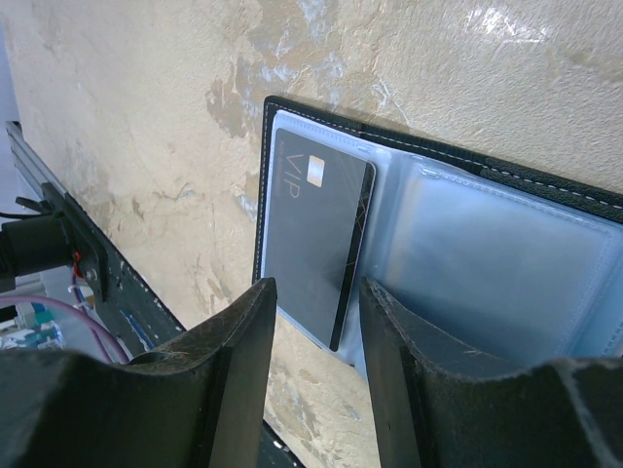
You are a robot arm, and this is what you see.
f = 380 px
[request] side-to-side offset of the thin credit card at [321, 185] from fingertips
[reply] right 0.1 inches
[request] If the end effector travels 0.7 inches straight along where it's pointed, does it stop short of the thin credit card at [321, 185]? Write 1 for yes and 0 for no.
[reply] 1
